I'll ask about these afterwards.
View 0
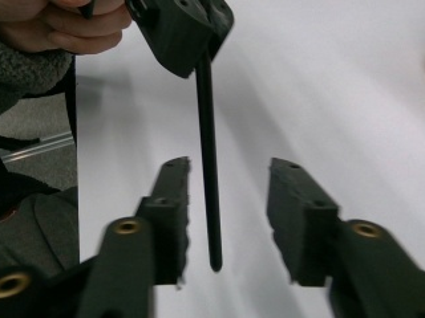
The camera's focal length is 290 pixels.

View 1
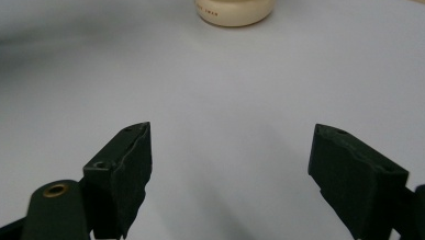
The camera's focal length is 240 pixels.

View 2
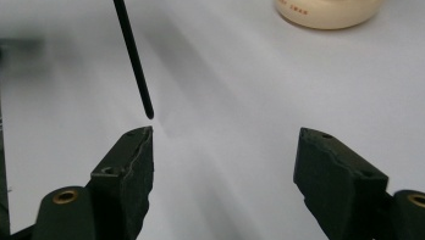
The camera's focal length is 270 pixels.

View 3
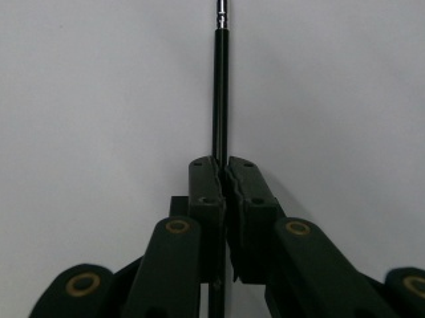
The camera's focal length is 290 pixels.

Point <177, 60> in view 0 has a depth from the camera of 100mm.
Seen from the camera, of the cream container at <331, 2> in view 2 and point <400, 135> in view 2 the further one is the cream container at <331, 2> in view 2.
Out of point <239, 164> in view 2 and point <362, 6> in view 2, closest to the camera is point <239, 164> in view 2.
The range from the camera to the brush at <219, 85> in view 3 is 120mm.
